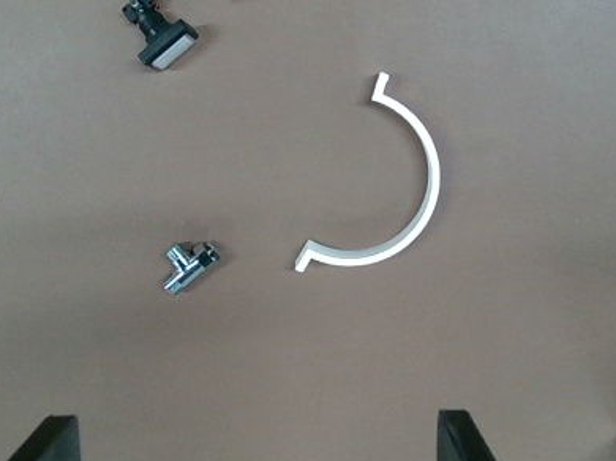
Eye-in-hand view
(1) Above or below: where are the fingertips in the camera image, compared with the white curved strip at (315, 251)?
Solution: In the camera image, the fingertips are below the white curved strip at (315, 251).
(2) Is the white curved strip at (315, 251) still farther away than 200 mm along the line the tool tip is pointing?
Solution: yes
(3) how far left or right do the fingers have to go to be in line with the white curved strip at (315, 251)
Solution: About 2.3 cm right, I think.
